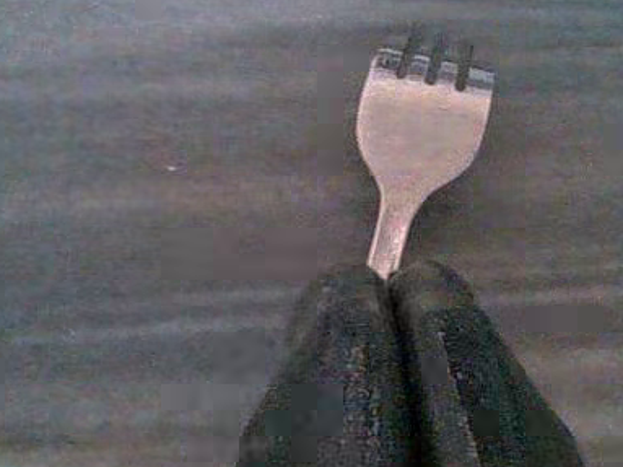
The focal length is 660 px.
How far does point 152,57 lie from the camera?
135mm

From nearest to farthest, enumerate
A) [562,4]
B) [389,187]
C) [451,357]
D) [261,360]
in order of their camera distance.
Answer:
[451,357] → [261,360] → [389,187] → [562,4]

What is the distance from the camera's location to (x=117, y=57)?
5.28 inches

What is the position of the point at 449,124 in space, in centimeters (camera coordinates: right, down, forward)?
(2.6, -2.1, 12.4)

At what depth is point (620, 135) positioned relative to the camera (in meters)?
0.13

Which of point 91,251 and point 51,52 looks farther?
point 51,52

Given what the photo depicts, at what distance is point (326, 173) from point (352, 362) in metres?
0.06

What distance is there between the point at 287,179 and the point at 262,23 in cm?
4.4

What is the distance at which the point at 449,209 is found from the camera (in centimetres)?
11.9

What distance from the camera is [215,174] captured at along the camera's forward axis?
0.12m

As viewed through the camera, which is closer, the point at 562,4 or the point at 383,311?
the point at 383,311

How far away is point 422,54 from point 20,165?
81 mm

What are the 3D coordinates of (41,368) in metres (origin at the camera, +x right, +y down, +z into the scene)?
(-0.040, 0.020, 0.097)

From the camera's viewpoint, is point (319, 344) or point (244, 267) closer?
point (319, 344)

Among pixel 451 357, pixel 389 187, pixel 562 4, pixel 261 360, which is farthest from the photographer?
pixel 562 4

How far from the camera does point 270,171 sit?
121 millimetres

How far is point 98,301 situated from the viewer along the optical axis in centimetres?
10.4

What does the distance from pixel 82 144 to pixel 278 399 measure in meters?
0.07

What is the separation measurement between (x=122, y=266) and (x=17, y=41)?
59 mm

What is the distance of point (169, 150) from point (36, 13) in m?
0.05

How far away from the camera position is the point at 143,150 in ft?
0.40

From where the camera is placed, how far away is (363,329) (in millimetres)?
75

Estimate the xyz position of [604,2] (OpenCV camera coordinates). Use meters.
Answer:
(0.072, -0.057, 0.160)
